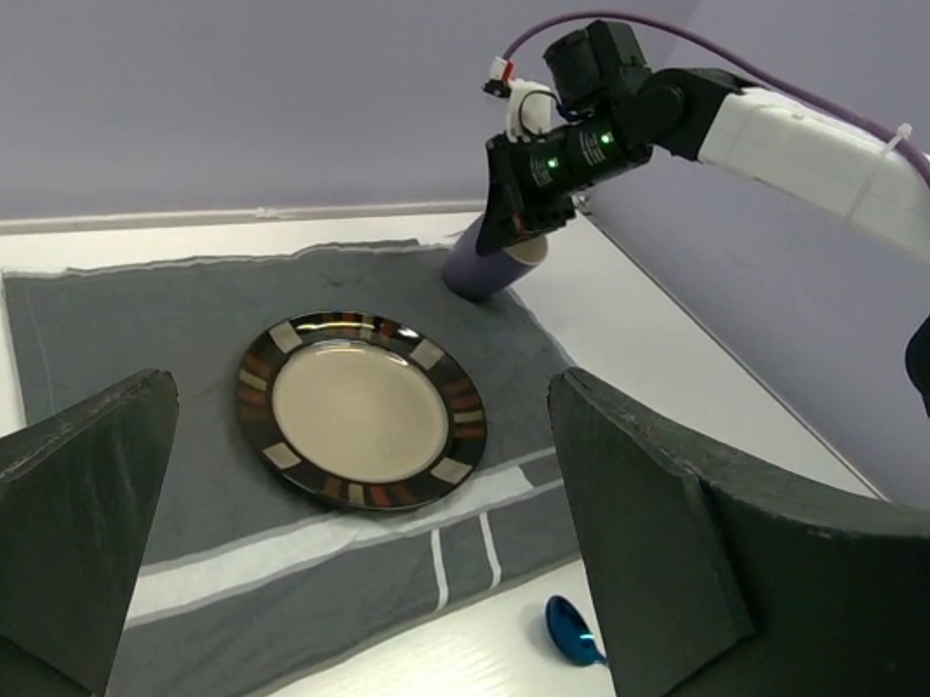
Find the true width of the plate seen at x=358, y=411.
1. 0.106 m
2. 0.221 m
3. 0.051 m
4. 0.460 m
2
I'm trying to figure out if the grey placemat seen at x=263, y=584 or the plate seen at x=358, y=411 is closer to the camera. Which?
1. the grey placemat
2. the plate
1
